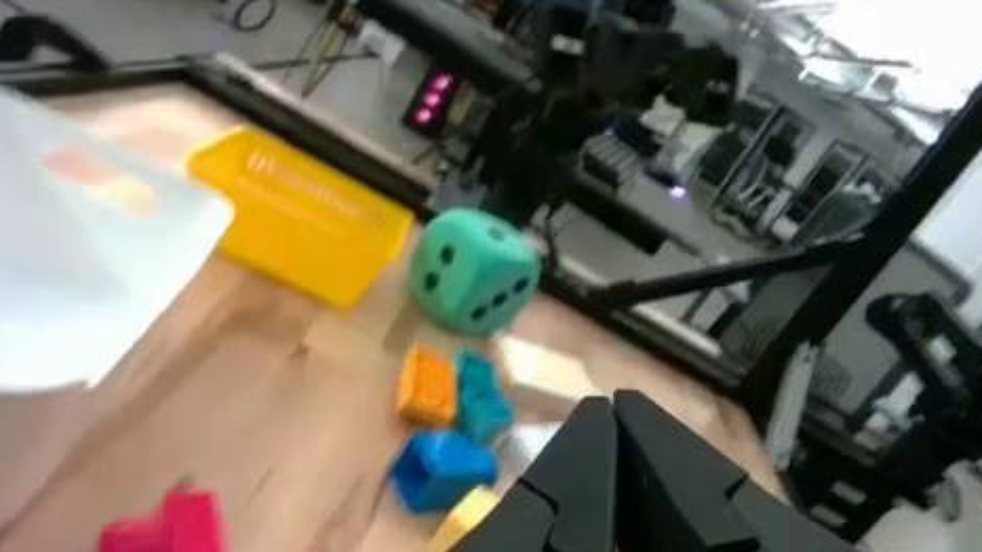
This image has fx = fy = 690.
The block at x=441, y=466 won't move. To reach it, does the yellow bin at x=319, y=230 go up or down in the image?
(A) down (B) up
A
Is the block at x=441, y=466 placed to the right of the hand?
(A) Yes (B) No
B
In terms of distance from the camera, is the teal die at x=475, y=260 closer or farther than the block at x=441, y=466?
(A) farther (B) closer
A
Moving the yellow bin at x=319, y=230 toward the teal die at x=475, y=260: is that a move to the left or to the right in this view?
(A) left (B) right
B
